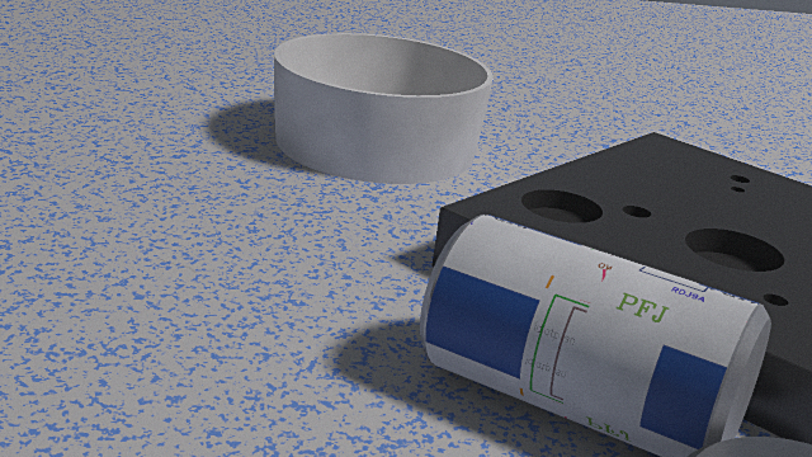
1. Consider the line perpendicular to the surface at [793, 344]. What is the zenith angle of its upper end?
0°
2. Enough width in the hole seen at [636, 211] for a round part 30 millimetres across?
no
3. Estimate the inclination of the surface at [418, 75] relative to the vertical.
4°
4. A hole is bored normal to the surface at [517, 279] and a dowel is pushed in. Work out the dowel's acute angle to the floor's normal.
42°
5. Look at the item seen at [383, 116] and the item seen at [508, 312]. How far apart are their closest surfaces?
166 millimetres
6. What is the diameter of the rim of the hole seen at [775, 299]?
11 millimetres
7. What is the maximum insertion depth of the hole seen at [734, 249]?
13 millimetres
